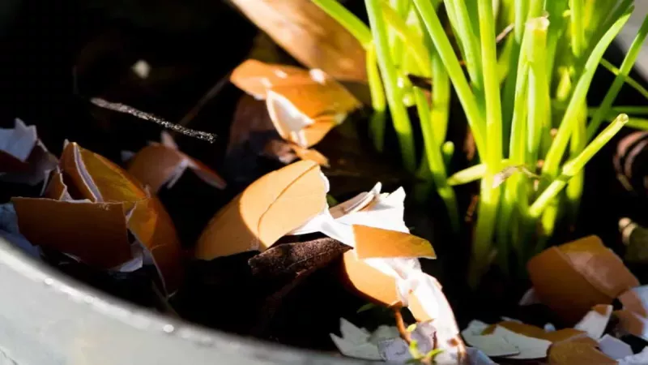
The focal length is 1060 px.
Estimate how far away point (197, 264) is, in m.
0.28
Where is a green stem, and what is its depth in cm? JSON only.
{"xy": [517, 156], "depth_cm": 27.6}
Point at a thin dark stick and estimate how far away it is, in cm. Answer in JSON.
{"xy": [151, 118], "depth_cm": 28.0}
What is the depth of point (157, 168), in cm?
30.5
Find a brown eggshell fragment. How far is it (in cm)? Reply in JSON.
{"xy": [133, 199], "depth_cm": 27.3}
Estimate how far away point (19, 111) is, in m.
0.32
